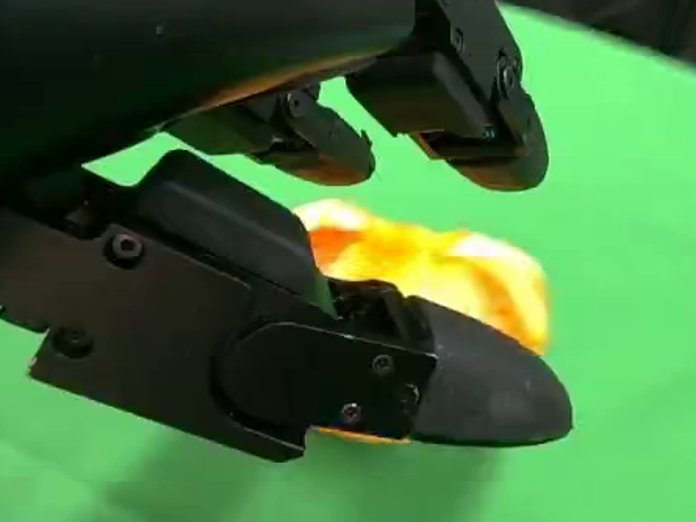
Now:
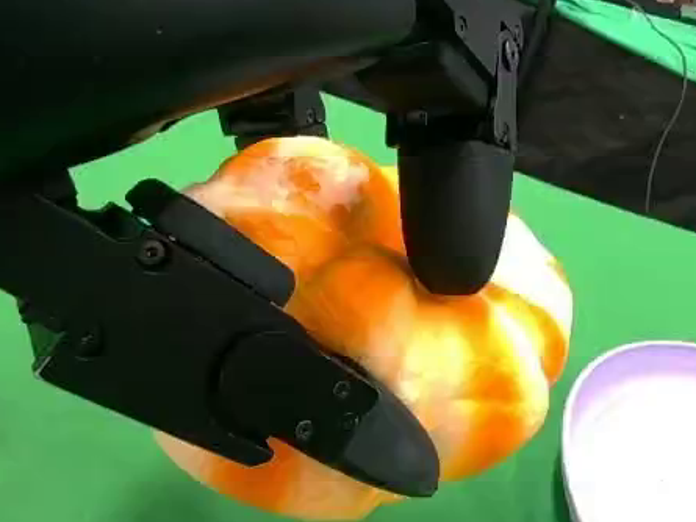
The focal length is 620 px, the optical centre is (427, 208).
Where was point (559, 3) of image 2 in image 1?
out of view
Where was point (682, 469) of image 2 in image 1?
out of view
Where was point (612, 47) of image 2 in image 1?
out of view
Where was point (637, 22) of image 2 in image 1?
out of view
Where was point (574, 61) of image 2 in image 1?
out of view
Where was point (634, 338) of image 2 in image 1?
out of view
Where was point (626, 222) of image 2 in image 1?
out of view
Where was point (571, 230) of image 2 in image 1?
out of view
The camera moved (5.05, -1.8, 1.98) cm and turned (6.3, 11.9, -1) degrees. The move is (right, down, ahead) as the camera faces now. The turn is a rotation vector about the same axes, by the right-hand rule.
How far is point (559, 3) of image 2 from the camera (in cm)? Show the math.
In image 1: out of view, so can't triangulate
Estimated depth ≈ 92.0 cm
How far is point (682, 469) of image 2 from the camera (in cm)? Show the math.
In image 1: out of view, so can't triangulate
Estimated depth ≈ 26.3 cm
